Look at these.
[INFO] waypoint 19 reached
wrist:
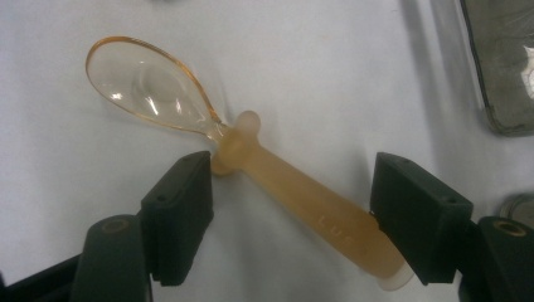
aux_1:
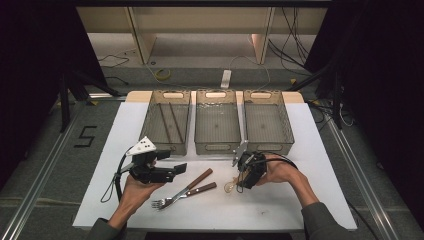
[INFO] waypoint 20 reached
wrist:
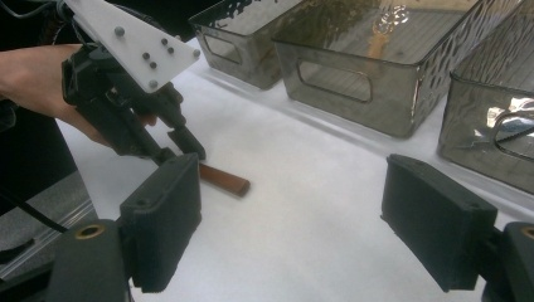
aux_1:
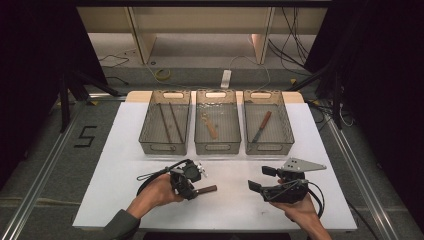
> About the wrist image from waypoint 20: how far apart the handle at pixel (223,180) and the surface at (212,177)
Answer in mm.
14 mm.
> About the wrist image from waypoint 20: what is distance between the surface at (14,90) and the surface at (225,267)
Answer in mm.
237 mm.
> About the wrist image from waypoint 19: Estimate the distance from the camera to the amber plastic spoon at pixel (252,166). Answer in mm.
99 mm.
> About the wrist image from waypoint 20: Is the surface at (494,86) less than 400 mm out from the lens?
Yes.
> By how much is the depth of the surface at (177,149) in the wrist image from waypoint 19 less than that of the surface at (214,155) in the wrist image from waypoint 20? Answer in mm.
193 mm.
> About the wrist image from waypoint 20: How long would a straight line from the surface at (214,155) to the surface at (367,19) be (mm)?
293 mm.
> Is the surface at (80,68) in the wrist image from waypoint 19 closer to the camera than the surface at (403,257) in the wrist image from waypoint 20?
Yes.
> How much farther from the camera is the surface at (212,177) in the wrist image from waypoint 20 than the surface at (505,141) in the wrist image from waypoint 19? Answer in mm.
152 mm.
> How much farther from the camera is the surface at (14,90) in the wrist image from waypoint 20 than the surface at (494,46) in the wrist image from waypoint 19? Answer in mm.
134 mm.
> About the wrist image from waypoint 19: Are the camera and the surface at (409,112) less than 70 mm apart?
No.
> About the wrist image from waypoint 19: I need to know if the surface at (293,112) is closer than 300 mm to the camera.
Yes.
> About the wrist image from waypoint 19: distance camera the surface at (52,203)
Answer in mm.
102 mm.
